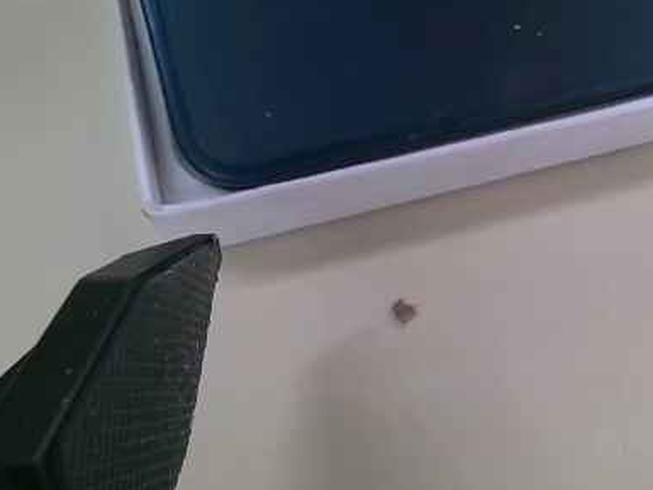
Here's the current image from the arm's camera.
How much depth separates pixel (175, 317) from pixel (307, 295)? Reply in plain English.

Taking pixel (175, 317) as the reference, pixel (307, 295) is farther away by 5.7 cm.

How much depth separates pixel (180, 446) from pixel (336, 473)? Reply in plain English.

Taking pixel (180, 446) as the reference, pixel (336, 473) is farther away by 4.1 cm.

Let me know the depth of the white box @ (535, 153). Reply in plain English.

From the viewpoint of this photo, the white box @ (535, 153) is 13.9 cm away.

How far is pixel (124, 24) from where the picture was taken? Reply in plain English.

The distance between the lens and pixel (124, 24) is 14.1 cm.

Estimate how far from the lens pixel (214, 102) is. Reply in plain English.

Pixel (214, 102) lies at roughly 12.9 cm from the camera.

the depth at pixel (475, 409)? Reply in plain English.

Seen from the camera, pixel (475, 409) lies at a depth of 13.0 cm.

